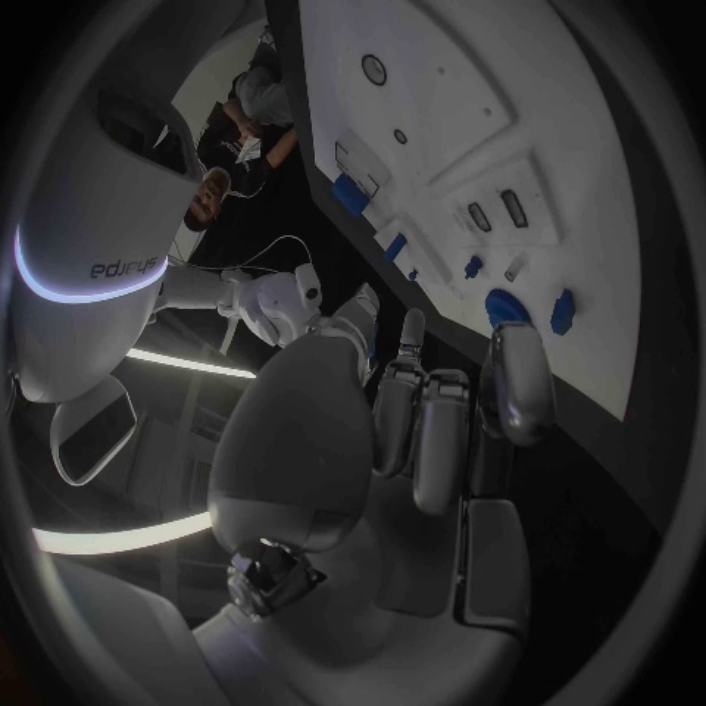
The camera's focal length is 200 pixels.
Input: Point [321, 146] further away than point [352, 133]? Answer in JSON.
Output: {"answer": true}
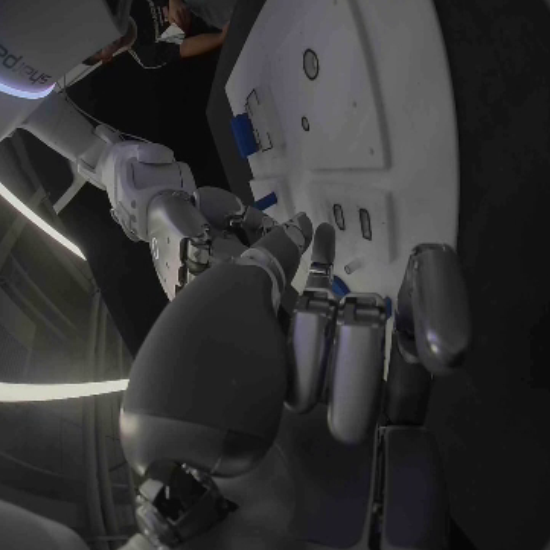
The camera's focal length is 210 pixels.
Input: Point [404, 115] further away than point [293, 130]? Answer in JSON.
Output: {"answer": false}
